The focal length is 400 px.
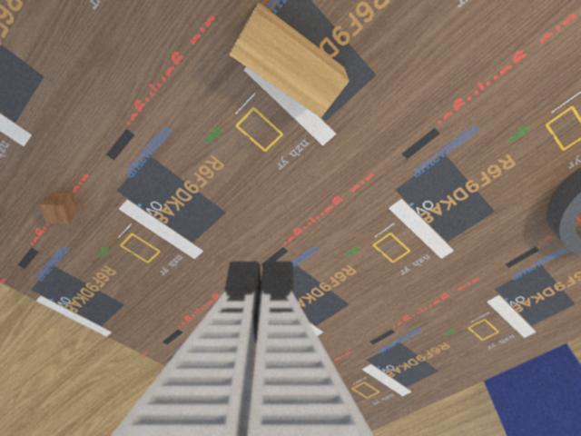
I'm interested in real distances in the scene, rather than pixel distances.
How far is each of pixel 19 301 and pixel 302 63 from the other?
5.737ft

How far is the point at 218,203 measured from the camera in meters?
0.397

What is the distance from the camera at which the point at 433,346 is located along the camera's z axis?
0.526 m

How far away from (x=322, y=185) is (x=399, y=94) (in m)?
0.106

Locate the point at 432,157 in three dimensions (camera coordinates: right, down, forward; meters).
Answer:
(0.129, -0.055, 0.367)

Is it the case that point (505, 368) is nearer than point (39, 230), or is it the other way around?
point (39, 230)

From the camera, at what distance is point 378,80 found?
1.072ft

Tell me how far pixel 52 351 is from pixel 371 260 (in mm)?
1834

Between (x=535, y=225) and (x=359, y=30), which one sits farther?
(x=535, y=225)

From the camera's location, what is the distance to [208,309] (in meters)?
0.485

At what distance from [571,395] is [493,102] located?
1.728 metres

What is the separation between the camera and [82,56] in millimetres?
317

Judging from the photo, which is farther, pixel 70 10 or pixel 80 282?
pixel 80 282

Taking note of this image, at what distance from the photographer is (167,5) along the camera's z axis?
0.296 metres

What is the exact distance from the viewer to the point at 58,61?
319 millimetres

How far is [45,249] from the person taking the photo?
1.416 ft

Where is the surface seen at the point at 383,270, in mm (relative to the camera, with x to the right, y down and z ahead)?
(103, 58, 448)
